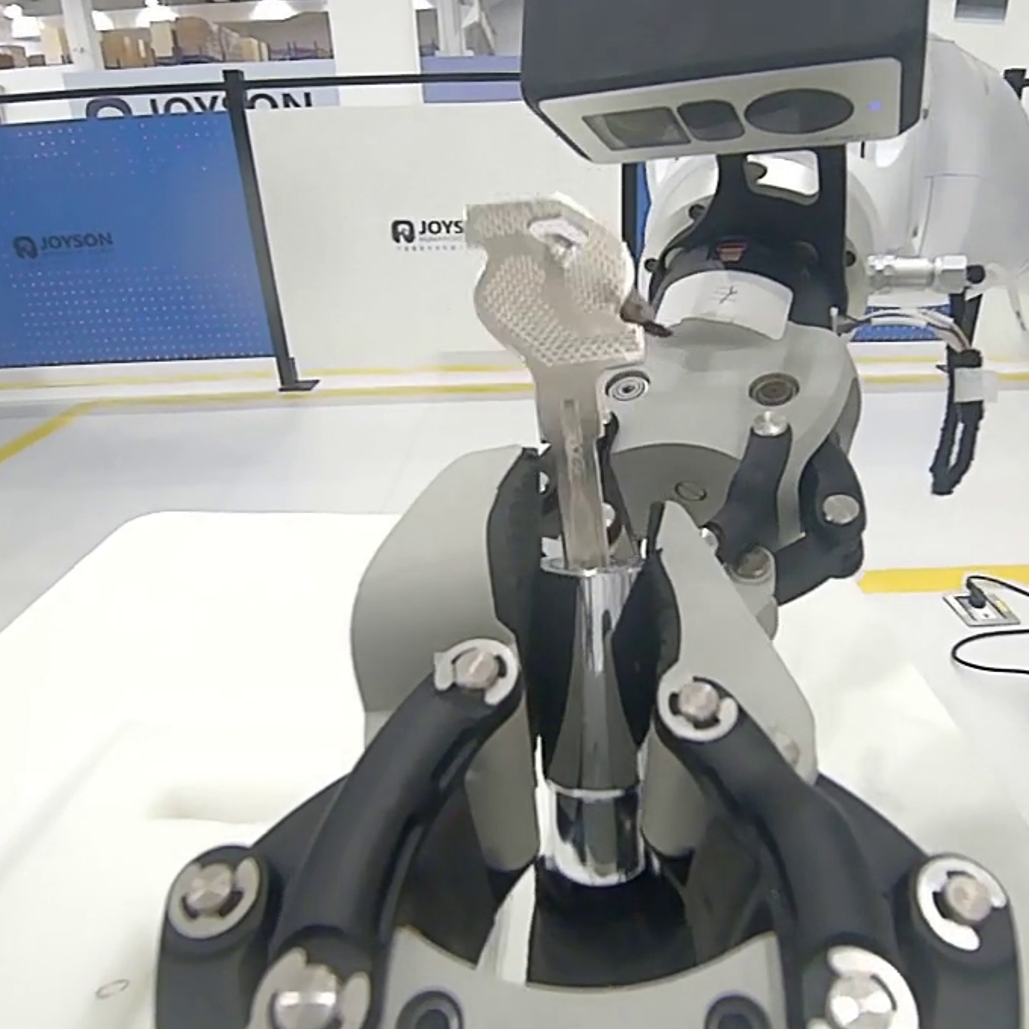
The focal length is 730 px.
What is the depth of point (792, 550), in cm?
16.6
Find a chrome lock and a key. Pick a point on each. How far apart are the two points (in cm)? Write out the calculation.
Chrome lock: pixel (589, 708), depth ≈ 11.7 cm
Key: pixel (548, 291), depth ≈ 11.8 cm
Offset across the image ≈ 6.8 cm
Depth offset = 11.8 − 11.7 = 0.1 cm
Distance = √(offset across the image² + depth offset²) = √(6.8² + 0.1²) = 6.8 cm
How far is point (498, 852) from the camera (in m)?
0.092
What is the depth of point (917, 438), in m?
2.441
